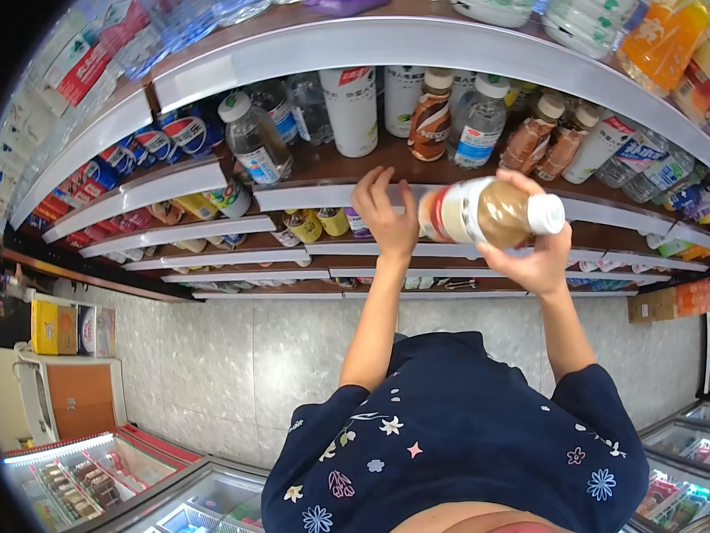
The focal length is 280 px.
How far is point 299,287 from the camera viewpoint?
4.911 ft

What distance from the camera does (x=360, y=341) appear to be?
404 millimetres

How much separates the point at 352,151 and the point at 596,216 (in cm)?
74.8

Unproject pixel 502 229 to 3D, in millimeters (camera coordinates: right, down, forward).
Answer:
(120, -33, 208)

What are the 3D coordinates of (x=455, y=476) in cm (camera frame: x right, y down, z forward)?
(7.4, 16.8, 16.9)

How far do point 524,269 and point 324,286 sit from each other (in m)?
1.195

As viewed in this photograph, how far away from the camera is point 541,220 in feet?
0.548

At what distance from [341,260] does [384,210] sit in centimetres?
70.5

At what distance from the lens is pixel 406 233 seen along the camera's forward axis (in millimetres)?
381

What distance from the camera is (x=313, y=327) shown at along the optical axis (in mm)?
1563

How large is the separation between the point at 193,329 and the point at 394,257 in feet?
6.090

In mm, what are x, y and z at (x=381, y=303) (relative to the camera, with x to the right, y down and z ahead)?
(38, 54, 407)

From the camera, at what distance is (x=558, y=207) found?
6.54 inches

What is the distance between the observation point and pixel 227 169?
359 millimetres

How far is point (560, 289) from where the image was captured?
235 millimetres

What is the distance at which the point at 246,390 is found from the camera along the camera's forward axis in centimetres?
158.0
